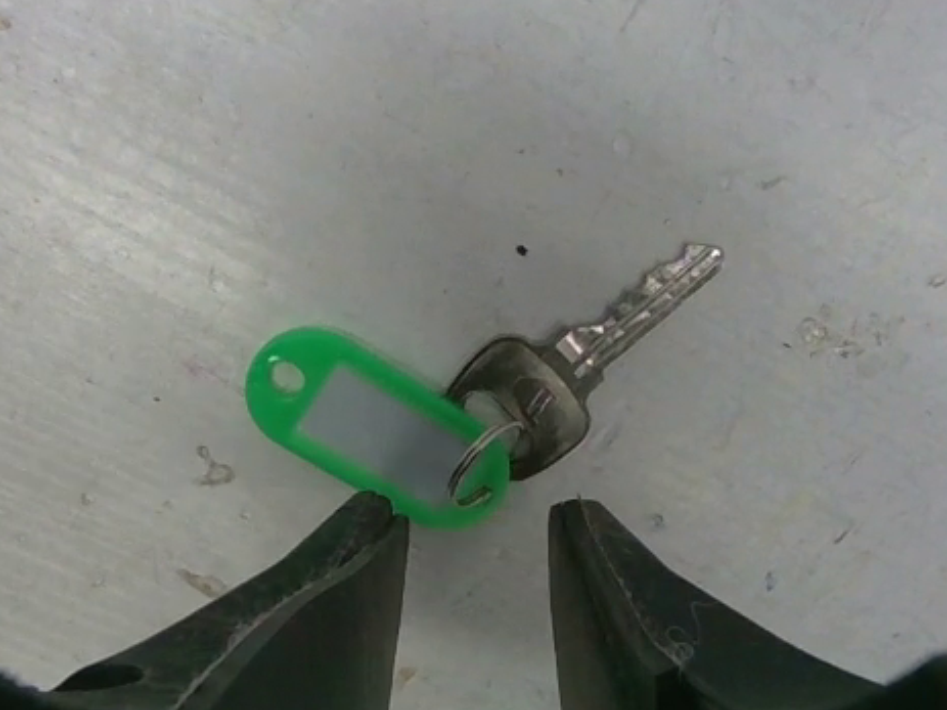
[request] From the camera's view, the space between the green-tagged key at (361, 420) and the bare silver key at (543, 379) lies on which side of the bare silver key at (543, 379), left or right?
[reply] Left.
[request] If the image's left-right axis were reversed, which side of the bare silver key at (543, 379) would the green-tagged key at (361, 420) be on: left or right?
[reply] Right.
